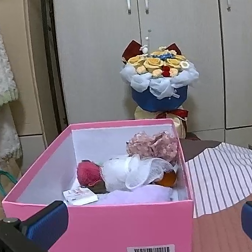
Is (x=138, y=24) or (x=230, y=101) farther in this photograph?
(x=230, y=101)

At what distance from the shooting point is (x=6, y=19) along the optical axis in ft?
3.788

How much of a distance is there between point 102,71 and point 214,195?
81.6 cm

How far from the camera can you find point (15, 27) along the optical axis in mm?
1166

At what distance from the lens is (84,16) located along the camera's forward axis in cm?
106.1

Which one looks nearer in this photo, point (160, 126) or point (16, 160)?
point (160, 126)

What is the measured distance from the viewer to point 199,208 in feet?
1.318

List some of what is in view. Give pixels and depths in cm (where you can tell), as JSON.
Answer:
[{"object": "flower bouquet", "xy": [160, 79], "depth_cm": 85.6}, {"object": "open pink box", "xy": [109, 236], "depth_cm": 25.7}, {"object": "lilac cloth", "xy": [138, 196]}, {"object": "red plush", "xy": [90, 172], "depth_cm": 47.0}, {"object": "wardrobe", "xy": [167, 7], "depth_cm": 104.8}]

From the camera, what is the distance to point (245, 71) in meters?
1.117

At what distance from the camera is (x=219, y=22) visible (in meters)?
1.061

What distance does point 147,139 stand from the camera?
0.411 meters

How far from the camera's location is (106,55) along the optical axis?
1107 millimetres

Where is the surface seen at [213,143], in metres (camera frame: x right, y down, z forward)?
(0.230, 0.045, 0.687)

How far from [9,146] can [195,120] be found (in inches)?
35.28

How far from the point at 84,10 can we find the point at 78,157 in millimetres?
747

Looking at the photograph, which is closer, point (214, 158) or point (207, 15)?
point (214, 158)

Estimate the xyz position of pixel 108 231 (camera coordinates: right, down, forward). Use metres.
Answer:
(-0.019, 0.105, 0.256)

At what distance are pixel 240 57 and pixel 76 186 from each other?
0.945 metres
